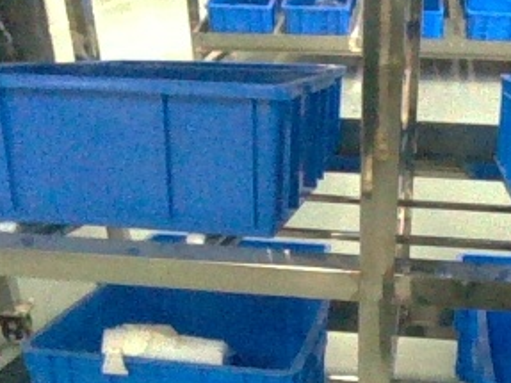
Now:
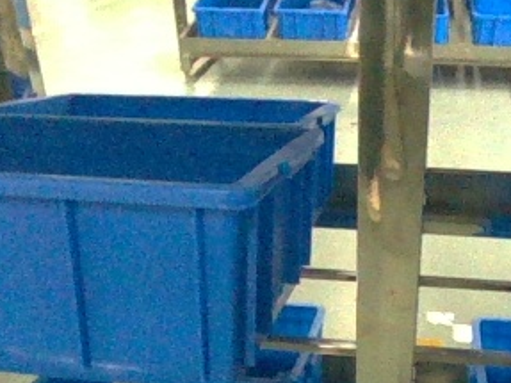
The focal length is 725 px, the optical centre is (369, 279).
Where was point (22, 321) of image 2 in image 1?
[125, 186]
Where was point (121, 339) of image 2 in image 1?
[196, 194]
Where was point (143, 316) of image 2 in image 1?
[212, 180]
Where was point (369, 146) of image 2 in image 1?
[369, 41]
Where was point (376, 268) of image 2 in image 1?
[373, 124]
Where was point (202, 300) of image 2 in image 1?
[254, 166]
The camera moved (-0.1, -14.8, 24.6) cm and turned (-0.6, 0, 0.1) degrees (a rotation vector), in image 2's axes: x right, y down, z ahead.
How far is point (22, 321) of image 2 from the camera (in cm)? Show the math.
Match in image 1: (125, 186)
Lens distortion: small
Corrected for the turn = (125, 186) rotated by (0.6, 0, -0.1) degrees = (124, 179)
Shift in y = 179 - 321 = -142 px
Pixels from centre = 179 - 279 = -100 px
Depth = (focal length * move down - pixels from centre * move ahead) / shift = (725 * (-14.8) - (-100) * 24.6) / (-142) = (-10730 - (-2460)) / (-142) = -8270 / (-142) = 58.2 cm
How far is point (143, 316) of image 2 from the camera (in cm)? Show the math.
Match in image 1: (212, 180)
Lens distortion: small
Corrected for the turn = (212, 180) rotated by (0.6, 0, -0.1) degrees = (212, 173)
Shift in y = 173 - 316 = -143 px
Pixels from centre = 173 - 279 = -106 px
Depth = (focal length * move down - pixels from centre * move ahead) / shift = (725 * (-14.8) - (-106) * 24.6) / (-143) = (-10730 - (-2607.6)) / (-143) = -8122.4 / (-143) = 56.8 cm
